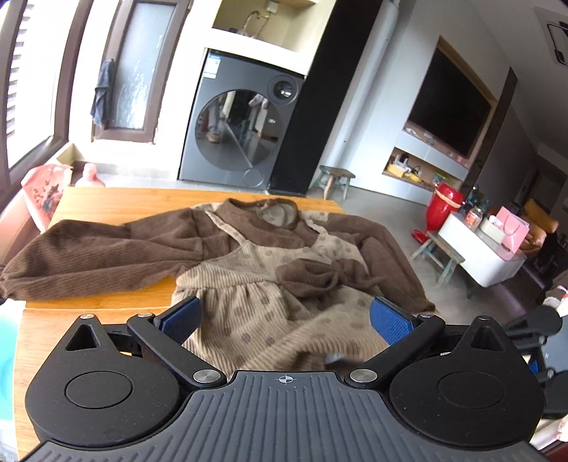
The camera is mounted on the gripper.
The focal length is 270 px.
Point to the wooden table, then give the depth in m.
(117, 199), 0.36 m
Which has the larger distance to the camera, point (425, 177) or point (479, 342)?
point (425, 177)
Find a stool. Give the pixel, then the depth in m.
(336, 178), 1.99 m
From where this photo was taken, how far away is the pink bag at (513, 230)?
about 1.51 m
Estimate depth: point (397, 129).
about 2.28 m
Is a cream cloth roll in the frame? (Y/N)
N
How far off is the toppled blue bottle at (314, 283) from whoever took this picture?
I don't see any toppled blue bottle in this image.
